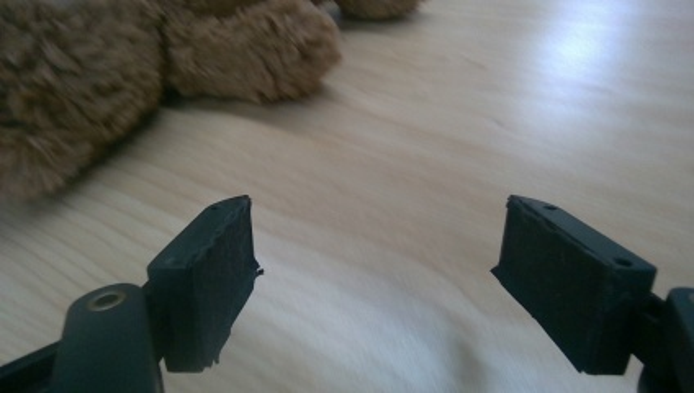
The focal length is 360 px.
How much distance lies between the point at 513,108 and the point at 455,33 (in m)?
0.092

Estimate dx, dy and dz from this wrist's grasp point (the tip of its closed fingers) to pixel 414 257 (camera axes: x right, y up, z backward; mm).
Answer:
(19, -19, -35)

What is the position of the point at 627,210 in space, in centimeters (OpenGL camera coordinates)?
(12.4, -0.6, -15.5)

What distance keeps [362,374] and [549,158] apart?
0.137 metres

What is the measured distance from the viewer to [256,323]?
5.25 inches

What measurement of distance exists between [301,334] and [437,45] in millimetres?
216

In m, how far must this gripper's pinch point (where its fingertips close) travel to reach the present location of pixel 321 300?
0.046

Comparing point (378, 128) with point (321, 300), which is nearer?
point (321, 300)

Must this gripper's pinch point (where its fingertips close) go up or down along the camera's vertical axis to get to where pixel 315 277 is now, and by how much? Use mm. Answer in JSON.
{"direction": "down", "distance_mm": 26}

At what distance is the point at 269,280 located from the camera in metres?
0.144

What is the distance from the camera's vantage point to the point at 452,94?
0.708ft

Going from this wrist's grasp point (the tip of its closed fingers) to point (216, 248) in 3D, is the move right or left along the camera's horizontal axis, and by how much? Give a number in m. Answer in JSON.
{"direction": "left", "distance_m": 0.032}

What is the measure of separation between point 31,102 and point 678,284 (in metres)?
0.274

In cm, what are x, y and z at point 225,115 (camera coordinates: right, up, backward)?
(-7.3, 4.9, -21.5)

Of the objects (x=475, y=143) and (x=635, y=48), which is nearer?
(x=475, y=143)

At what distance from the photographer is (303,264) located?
14.8cm

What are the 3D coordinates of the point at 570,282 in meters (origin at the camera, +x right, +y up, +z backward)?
(0.047, -0.018, -0.074)

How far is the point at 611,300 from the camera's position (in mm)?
65

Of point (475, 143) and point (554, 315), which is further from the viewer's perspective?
point (475, 143)

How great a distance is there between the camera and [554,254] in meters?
0.078

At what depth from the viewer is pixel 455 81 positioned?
0.224 metres

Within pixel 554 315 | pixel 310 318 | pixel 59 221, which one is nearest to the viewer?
pixel 554 315

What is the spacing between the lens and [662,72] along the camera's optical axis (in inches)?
8.53

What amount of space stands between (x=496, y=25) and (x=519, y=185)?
16.1cm

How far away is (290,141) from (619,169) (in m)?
0.166

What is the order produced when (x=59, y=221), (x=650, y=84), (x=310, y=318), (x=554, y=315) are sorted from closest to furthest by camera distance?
(x=554, y=315) → (x=310, y=318) → (x=59, y=221) → (x=650, y=84)

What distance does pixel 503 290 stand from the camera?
0.446ft
